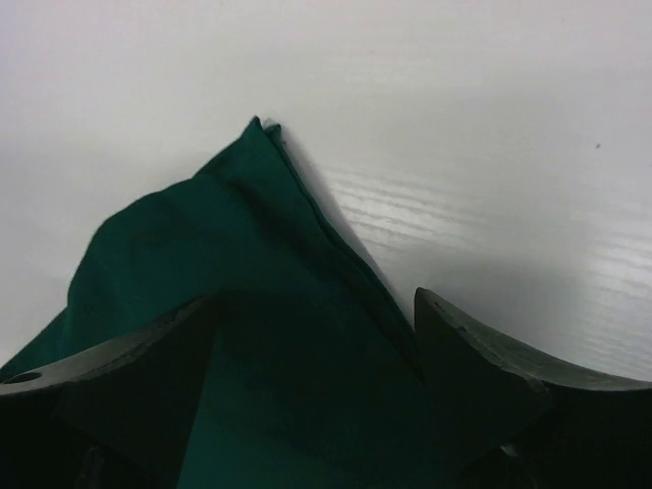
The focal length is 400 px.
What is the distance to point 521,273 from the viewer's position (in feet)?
0.46

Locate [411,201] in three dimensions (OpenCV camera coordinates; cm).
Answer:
(3.2, -1.8, 15.5)

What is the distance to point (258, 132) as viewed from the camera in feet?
0.57

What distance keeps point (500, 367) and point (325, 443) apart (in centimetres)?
10.2

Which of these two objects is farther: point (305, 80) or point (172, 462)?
point (305, 80)

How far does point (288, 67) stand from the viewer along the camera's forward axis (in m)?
0.17

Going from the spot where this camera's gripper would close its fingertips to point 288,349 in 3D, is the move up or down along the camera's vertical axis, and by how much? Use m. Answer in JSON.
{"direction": "down", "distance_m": 0.022}

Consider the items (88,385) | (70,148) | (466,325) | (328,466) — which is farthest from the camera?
(70,148)

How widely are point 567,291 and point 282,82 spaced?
0.14 metres

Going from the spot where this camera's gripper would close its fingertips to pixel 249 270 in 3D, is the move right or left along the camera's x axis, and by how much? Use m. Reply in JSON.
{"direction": "left", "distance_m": 0.027}

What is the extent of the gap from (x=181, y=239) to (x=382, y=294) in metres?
0.09

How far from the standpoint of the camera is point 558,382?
0.06 metres

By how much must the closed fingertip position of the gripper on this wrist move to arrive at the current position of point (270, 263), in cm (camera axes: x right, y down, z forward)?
(-1.8, -1.3, 1.4)

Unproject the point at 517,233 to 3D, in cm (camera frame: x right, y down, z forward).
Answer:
(6.6, -0.5, 13.9)

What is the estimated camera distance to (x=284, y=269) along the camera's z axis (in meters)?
0.16

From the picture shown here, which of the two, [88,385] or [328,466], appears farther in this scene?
[328,466]

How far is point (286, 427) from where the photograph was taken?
160 millimetres

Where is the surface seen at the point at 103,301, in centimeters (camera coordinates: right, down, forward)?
(-10.3, 2.5, 18.3)

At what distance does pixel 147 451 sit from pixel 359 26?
16.0cm

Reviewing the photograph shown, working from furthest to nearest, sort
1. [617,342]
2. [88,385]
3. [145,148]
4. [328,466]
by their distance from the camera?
[145,148]
[328,466]
[617,342]
[88,385]

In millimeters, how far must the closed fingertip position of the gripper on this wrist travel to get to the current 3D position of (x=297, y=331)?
20

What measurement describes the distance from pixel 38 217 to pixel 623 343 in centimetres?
32.8

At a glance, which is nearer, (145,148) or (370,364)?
(370,364)

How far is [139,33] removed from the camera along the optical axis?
0.703ft

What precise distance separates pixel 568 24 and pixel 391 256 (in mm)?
97

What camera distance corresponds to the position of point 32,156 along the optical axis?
0.876 feet

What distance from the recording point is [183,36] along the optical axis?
20.0 cm
